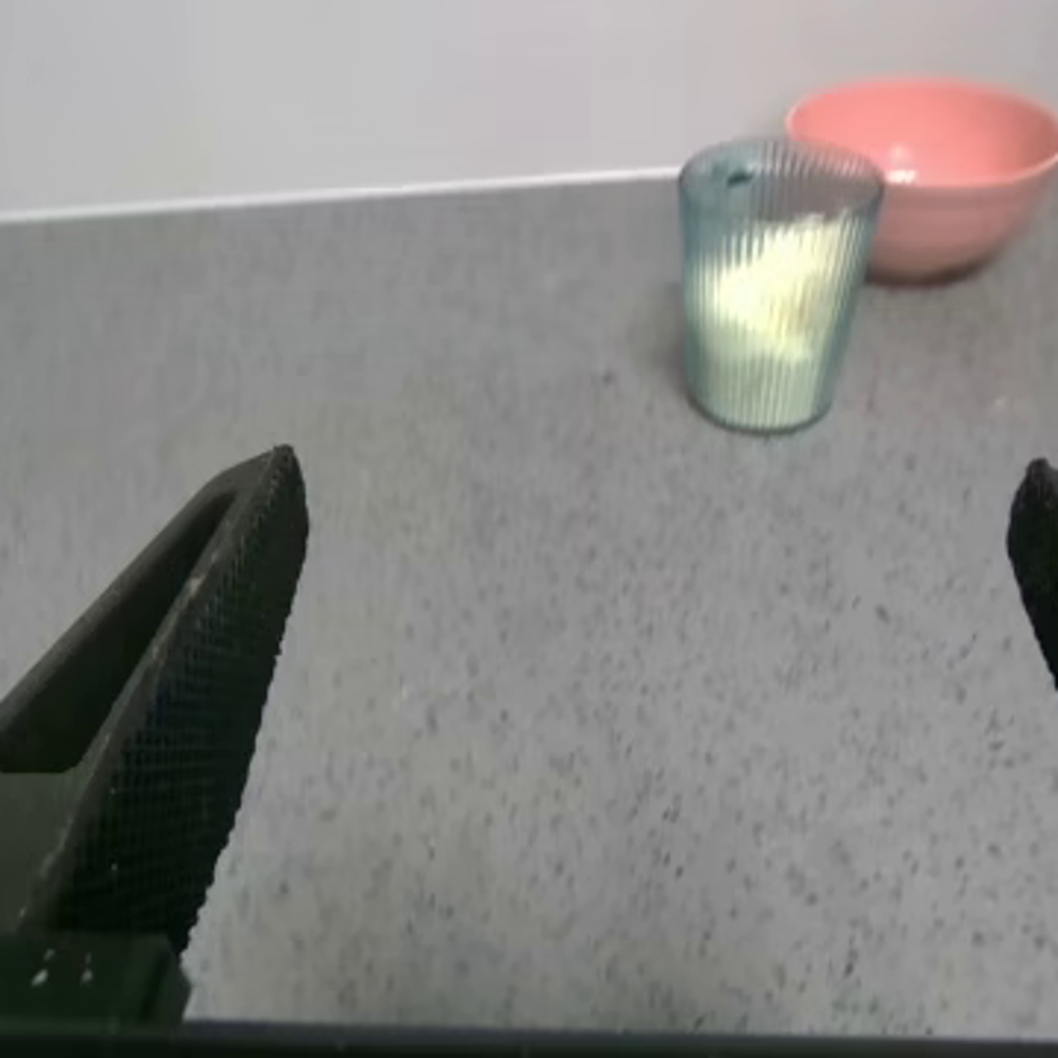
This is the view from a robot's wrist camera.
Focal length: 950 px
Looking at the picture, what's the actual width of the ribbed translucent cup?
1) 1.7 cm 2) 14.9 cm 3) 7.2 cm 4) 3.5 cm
3
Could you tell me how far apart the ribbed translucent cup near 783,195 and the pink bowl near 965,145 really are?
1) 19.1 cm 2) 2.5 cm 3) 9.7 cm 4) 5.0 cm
1
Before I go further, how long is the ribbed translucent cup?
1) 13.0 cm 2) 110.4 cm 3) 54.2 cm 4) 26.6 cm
1
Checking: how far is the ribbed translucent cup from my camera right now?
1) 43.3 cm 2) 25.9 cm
1
